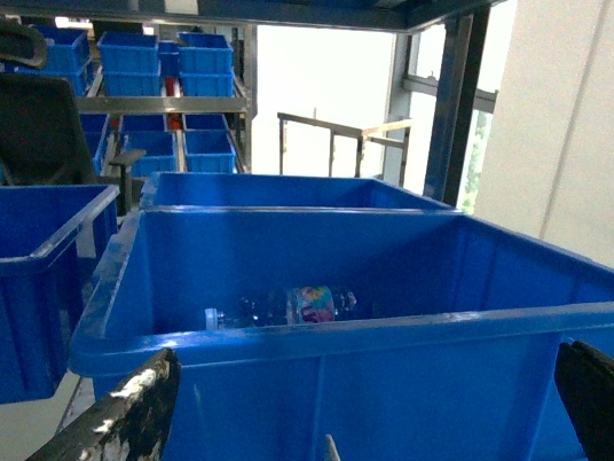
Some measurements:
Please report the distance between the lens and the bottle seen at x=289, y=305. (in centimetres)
58.9 cm.
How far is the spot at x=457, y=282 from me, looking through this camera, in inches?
27.1 in.
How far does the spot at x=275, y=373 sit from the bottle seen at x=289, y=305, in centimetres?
31.3 cm.
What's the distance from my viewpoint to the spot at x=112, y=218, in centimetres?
84.2 cm.
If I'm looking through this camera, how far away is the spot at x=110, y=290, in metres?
0.329 m.
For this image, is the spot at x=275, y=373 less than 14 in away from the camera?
Yes.
